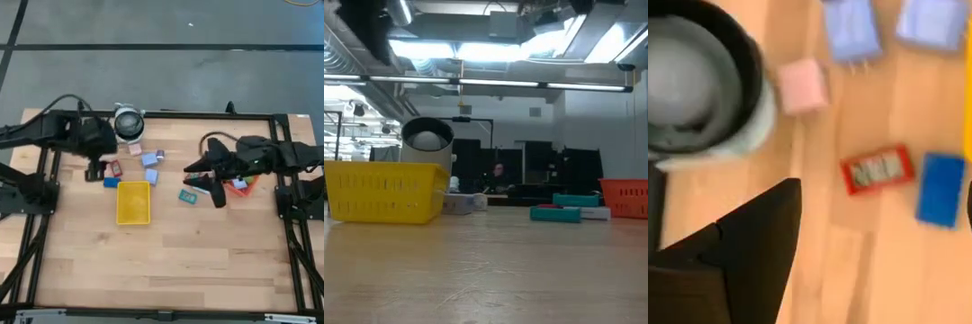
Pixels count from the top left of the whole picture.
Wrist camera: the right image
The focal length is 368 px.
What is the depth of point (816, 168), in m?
0.362
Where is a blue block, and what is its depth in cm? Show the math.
Position in the image: (943, 189)
Edge pixels: (936, 225), (945, 154)
Size in the image = sqrt((945 - 936)^2 + (225 - 154)^2) = 72 px
True size: about 6.1 cm
Depth = focal length * true size / size in the image = 368 * 6.1 / 72 = 31.2 cm
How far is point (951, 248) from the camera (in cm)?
32.7
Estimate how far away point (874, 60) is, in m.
0.351
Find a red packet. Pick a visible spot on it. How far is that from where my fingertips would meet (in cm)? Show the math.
Where the fingertips would meet: at (883, 194), depth: about 11.0 cm
Red packet: at (875, 169), depth: about 33.5 cm
Ahead = object depth - fingertip depth = 33.5 - 11.0 = 22.5 cm
Right of the fingertips: about 1.3 cm
Down from the fingertips: about 1.6 cm
Straight-line distance = sqrt(ahead^2 + right^2 + down^2) = sqrt(22.5^2 + 1.3^2 + 1.6^2) = 22.6 cm
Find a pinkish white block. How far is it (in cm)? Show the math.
Position in the image: (802, 85)
Edge pixels: (795, 61), (809, 111)
Size in the image = sqrt((809 - 795)^2 + (111 - 61)^2) = 52 px
True size: about 4.8 cm
Depth = focal length * true size / size in the image = 368 * 4.8 / 52 = 34.0 cm
